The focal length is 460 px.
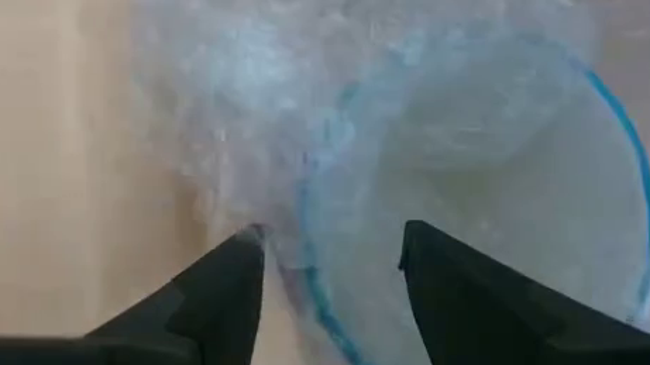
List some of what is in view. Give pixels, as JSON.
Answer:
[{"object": "clear round disc", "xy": [499, 202]}]

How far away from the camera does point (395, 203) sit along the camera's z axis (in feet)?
0.680

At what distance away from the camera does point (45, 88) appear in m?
0.169

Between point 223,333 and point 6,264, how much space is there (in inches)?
5.65

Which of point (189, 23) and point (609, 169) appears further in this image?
point (609, 169)

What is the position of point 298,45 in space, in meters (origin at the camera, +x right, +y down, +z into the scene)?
(-0.012, -0.061, 0.200)

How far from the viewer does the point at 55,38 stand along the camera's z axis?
0.171 meters

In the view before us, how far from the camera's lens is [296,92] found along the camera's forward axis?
0.651ft

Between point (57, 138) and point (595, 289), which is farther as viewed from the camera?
point (595, 289)

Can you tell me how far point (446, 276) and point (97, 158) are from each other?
0.477ft

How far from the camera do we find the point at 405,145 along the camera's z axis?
0.687 ft

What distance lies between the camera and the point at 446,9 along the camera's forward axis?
22.1 cm

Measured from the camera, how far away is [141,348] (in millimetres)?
39

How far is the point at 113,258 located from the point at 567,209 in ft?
0.689

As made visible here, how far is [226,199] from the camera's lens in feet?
0.619

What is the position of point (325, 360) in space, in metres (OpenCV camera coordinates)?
(-0.001, 0.075, 0.198)

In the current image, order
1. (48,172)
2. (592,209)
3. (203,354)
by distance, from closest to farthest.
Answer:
1. (203,354)
2. (48,172)
3. (592,209)

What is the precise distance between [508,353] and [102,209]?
0.156 m
